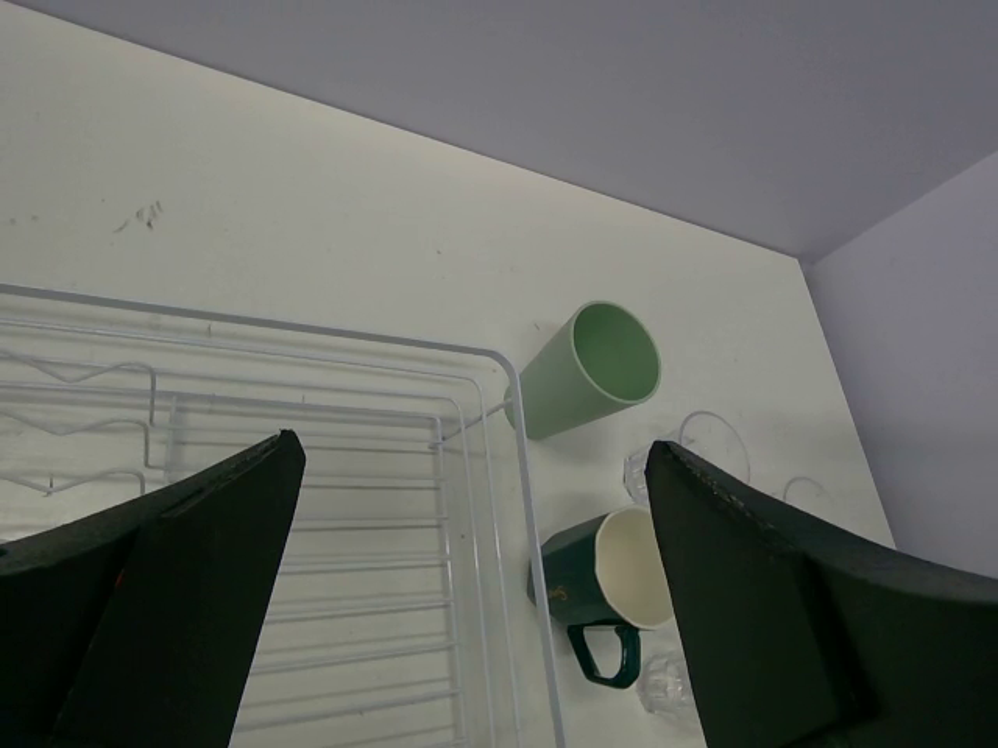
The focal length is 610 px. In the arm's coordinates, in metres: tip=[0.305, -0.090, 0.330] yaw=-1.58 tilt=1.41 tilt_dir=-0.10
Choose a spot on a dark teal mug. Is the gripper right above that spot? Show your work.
Dark teal mug: pixel (604, 575)
Going straight down, the gripper lands at: (252, 611)
Error right in the picture ≈ 0.202 m
Error up in the picture ≈ 0.027 m
Picture right, in the arm's axes = (cos(yaw), sin(yaw)) = (cos(-1.58), sin(-1.58)) = (-0.009, -1.000)
Picture up, in the arm's axes = (-sin(yaw), cos(yaw)) = (1.000, -0.009)
Move = error right × picture right + error up × picture up = 0.202 × (-0.009, -1.000) + 0.027 × (1.000, -0.009) = (0.025, -0.202) m
Goal = tip + move = (0.305, -0.090) + (0.025, -0.202) = (0.330, -0.292) m
Length of the move = √(0.025² + (-0.202)²) = 0.204 m
Lined up (within 0.02 m)? 0.204 ≥ 0.02, so no
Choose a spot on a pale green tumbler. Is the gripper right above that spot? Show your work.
Pale green tumbler: pixel (618, 381)
Going straight down, the gripper lands at: (252, 611)
Error right in the picture ≈ 0.243 m
Error up in the picture ≈ 0.194 m
Picture right, in the arm's axes = (cos(yaw), sin(yaw)) = (cos(-1.58), sin(-1.58)) = (-0.009, -1.000)
Picture up, in the arm's axes = (-sin(yaw), cos(yaw)) = (1.000, -0.009)
Move = error right × picture right + error up × picture up = 0.243 × (-0.009, -1.000) + 0.194 × (1.000, -0.009) = (0.192, -0.245) m
Goal = tip + move = (0.305, -0.090) + (0.192, -0.245) = (0.497, -0.335) m
Length of the move = √(0.192² + (-0.245)²) = 0.311 m
Lined up (within 0.02 m)? 0.311 ≥ 0.02, so no
